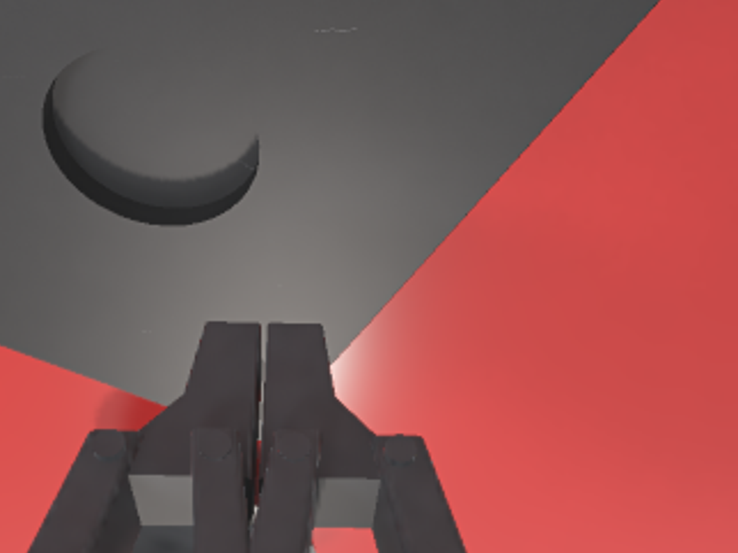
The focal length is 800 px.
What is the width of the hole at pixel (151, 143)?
roughly 2in
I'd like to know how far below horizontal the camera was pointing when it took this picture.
roughly 45 deg
